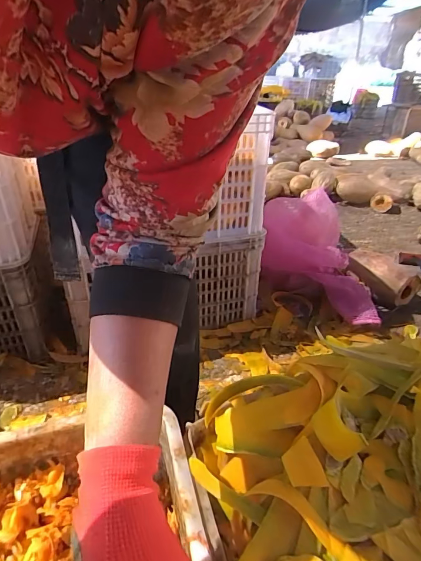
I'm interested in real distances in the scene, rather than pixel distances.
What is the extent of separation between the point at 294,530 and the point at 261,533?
0.111 feet

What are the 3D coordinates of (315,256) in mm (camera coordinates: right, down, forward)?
(324, -75, 1105)

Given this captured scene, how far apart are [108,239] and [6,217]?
0.56 metres

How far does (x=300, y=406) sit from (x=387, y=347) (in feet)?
0.65

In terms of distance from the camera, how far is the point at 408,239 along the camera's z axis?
5.162 ft

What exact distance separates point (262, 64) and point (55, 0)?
0.344 ft

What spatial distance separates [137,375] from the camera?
0.818 ft

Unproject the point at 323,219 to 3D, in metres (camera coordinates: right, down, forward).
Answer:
(0.350, -0.188, 1.108)

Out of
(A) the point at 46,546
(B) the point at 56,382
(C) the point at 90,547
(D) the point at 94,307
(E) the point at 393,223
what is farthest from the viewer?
(E) the point at 393,223

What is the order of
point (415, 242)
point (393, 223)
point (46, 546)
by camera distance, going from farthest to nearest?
point (393, 223) → point (415, 242) → point (46, 546)

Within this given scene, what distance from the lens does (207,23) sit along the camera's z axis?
14.7 cm

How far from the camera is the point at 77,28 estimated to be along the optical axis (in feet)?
0.56

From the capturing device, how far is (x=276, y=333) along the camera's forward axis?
0.98 m

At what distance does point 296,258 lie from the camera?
44.00 inches

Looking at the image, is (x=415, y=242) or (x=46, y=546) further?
(x=415, y=242)

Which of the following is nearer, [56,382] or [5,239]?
[5,239]

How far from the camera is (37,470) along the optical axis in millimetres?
419

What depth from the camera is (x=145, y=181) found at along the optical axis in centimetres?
24.8

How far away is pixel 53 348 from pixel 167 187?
800 millimetres

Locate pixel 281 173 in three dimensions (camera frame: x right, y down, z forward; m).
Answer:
(0.432, -0.646, 2.167)

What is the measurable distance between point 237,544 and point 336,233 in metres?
0.98

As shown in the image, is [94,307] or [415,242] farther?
[415,242]

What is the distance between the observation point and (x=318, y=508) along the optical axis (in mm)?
337
